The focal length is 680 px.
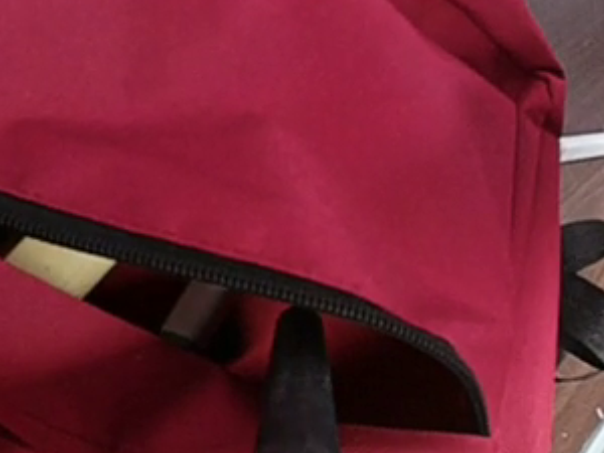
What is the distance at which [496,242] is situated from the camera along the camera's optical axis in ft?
0.721

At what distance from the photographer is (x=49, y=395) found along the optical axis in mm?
129

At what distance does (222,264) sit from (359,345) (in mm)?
59

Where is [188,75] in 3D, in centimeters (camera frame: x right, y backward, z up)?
(-3.0, -17.3, 4.0)

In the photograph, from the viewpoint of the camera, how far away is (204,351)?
175 mm

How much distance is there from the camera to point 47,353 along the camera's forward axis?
0.417ft

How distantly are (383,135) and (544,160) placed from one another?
3.90 inches

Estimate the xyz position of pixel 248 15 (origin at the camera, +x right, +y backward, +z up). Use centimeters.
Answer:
(-1.5, -19.1, 6.2)

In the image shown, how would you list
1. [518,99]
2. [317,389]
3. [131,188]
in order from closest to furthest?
1. [317,389]
2. [131,188]
3. [518,99]

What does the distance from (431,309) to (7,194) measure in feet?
0.397

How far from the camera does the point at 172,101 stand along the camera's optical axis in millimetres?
168

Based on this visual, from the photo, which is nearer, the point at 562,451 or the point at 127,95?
the point at 127,95

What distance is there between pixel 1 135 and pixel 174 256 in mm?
50

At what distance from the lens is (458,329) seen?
0.197 meters

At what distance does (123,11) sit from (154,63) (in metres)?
0.016

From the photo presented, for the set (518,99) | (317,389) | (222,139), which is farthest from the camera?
(518,99)

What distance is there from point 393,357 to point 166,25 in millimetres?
105

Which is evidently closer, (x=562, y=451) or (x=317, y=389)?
(x=317, y=389)

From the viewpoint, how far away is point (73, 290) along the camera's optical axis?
154 mm

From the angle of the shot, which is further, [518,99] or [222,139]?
[518,99]

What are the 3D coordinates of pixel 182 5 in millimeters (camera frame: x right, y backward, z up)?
(-33, -177, 61)

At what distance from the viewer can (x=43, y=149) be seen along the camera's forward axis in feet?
0.474

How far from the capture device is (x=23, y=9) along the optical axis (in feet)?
0.484
